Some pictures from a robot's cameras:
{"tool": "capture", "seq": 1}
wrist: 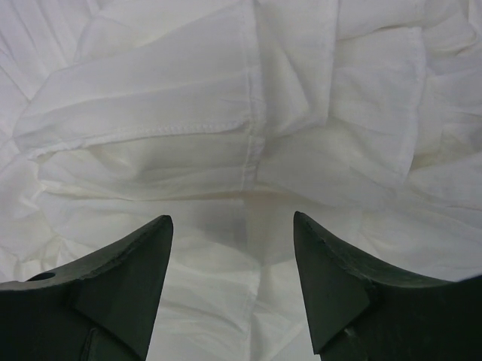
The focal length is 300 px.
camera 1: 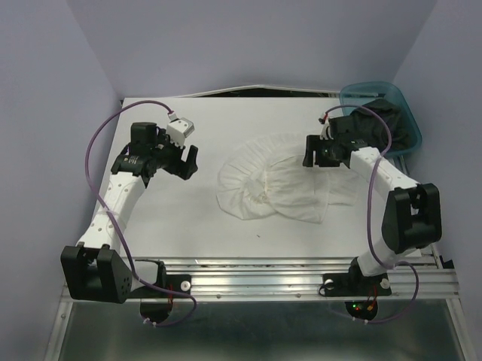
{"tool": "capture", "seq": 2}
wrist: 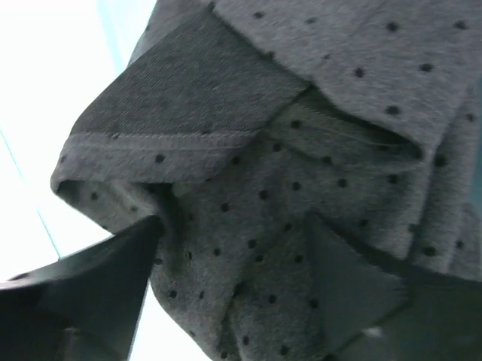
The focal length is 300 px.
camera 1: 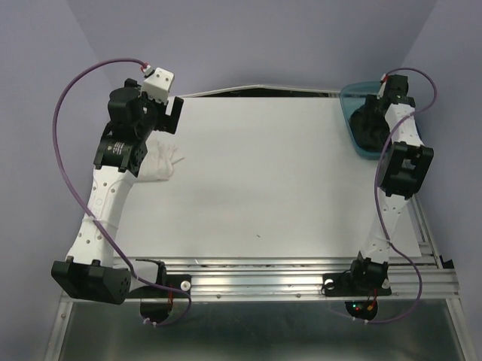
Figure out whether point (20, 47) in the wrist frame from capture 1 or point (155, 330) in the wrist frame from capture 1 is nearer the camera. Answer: point (20, 47) in the wrist frame from capture 1
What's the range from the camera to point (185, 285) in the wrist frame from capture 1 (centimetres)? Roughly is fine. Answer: 26 centimetres
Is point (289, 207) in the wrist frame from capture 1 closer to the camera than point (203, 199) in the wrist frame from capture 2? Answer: nope
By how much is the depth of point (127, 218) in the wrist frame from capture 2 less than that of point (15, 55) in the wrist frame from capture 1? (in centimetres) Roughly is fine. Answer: 11 centimetres
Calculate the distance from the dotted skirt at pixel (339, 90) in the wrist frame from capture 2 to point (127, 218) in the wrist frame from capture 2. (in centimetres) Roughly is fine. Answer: 11 centimetres
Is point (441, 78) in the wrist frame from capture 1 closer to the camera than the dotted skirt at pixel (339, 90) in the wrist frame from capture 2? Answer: nope
